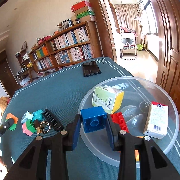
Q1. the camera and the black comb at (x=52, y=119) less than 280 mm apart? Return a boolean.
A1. True

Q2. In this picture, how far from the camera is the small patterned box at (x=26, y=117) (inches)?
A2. 7.8

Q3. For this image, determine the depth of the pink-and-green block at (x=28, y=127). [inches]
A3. 7.1

